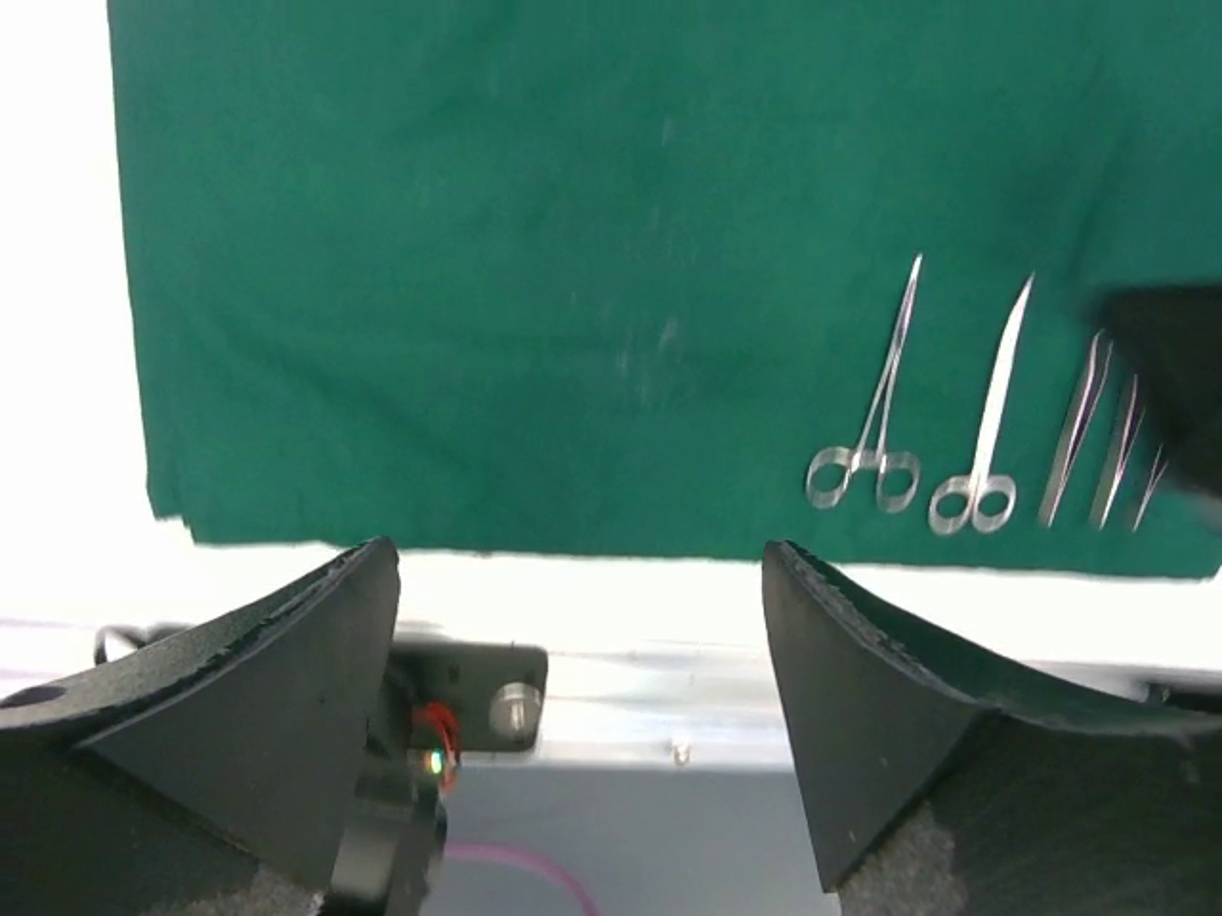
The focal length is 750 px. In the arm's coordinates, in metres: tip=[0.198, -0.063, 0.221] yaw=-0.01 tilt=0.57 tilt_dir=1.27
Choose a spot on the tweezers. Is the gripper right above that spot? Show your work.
Tweezers: pixel (1093, 380)
Going straight down, the gripper lands at: (520, 354)
Error right in the picture ≈ 0.300 m
Error up in the picture ≈ -0.021 m
Picture right, in the arm's axes = (cos(yaw), sin(yaw)) = (cos(-0.01), sin(-0.01)) = (1.000, -0.010)
Picture up, in the arm's axes = (-sin(yaw), cos(yaw)) = (0.010, 1.000)
Move = error right × picture right + error up × picture up = 0.300 × (1.000, -0.010) + (-0.021) × (0.010, 1.000) = (0.300, -0.024) m
Target = tip + move = (0.198, -0.063) + (0.300, -0.024) = (0.498, -0.087) m
Length of the move = √(0.300² + (-0.024)²) = 0.301 m
Lined up (within 0.02 m)? 0.301 ≥ 0.02, so no
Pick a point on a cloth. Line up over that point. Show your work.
Cloth: pixel (499, 275)
Going straight down, the gripper lands at: (520, 354)
Error right in the picture ≈ -0.008 m
Error up in the picture ≈ 0.035 m
Picture right, in the arm's axes = (cos(yaw), sin(yaw)) = (cos(-0.01), sin(-0.01)) = (1.000, -0.010)
Picture up, in the arm's axes = (-sin(yaw), cos(yaw)) = (0.010, 1.000)
Move = error right × picture right + error up × picture up = -0.008 × (1.000, -0.010) + 0.035 × (0.010, 1.000) = (-0.008, 0.035) m
Target = tip + move = (0.198, -0.063) + (-0.008, 0.035) = (0.190, -0.028) m
Length of the move = √((-0.008)² + 0.035²) = 0.036 m
Lined up before the move (within 0.02 m)? 0.036 ≥ 0.02, so no
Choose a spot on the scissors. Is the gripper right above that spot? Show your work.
Scissors: pixel (854, 458)
Going straight down, the gripper lands at: (520, 354)
Error right in the picture ≈ 0.170 m
Error up in the picture ≈ -0.059 m
Picture right, in the arm's axes = (cos(yaw), sin(yaw)) = (cos(-0.01), sin(-0.01)) = (1.000, -0.010)
Picture up, in the arm's axes = (-sin(yaw), cos(yaw)) = (0.010, 1.000)
Move = error right × picture right + error up × picture up = 0.170 × (1.000, -0.010) + (-0.059) × (0.010, 1.000) = (0.169, -0.061) m
Target = tip + move = (0.198, -0.063) + (0.169, -0.061) = (0.367, -0.124) m
Length of the move = √(0.169² + (-0.061)²) = 0.180 m
Lined up (within 0.02 m)? 0.180 ≥ 0.02, so no
